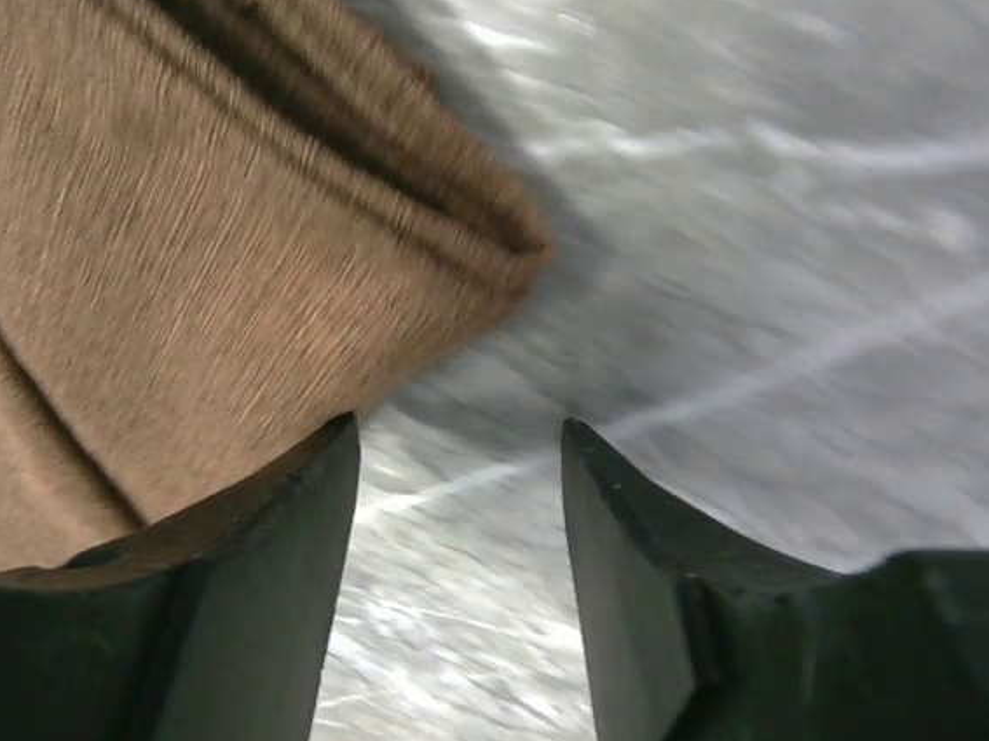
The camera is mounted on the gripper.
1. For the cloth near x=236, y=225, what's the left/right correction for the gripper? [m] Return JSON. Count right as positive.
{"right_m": -0.033}
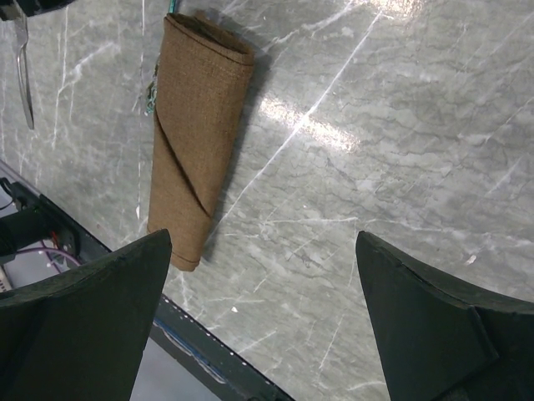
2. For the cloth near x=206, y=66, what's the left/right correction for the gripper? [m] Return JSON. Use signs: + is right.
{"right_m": -0.047}
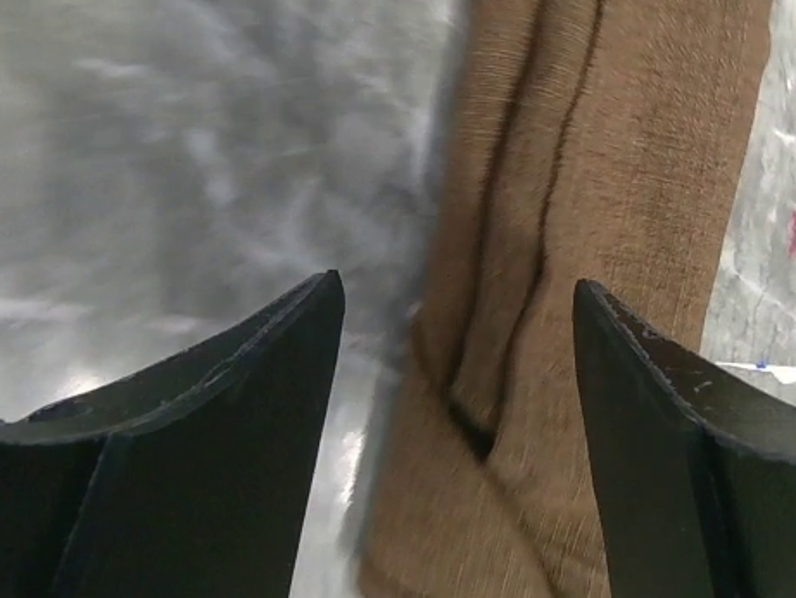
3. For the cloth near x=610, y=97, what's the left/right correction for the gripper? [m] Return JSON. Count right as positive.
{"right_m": 0.038}
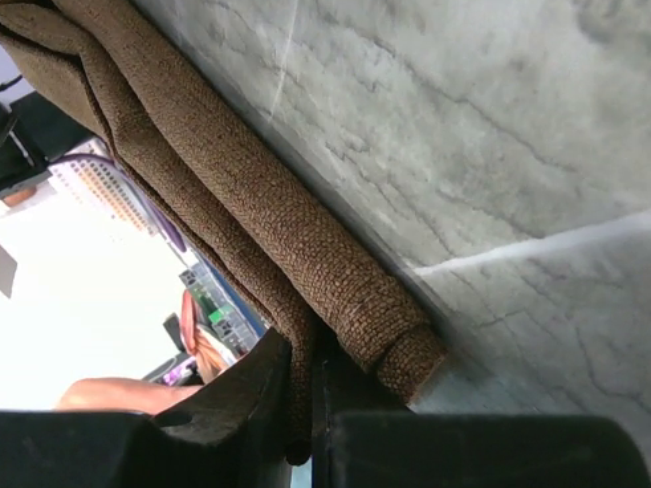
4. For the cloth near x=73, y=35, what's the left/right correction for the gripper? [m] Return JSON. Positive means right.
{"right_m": -0.068}
